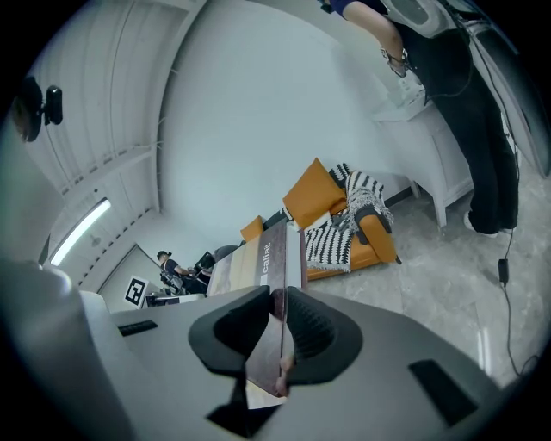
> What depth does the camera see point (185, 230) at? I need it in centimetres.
310.5cm
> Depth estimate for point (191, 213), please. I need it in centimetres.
241.4cm
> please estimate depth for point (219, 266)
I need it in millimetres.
219mm
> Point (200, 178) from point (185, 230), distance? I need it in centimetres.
212.5cm
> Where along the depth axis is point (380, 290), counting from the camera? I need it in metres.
0.702m
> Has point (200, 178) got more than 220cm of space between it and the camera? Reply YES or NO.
NO
